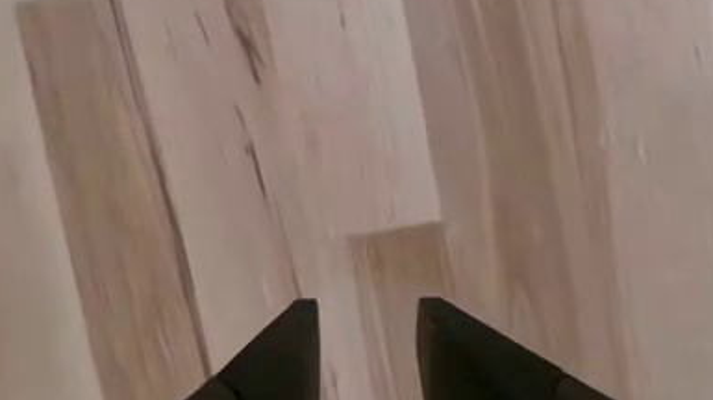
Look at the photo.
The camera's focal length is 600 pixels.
Taking depth into account, point column 121, row 225 and point column 241, row 21 are 8.2 cm apart.
Point column 121, row 225 has a depth from the camera of 20.8 cm.
From the viewpoint of this photo, point column 286, row 106 is 19.9 cm away.
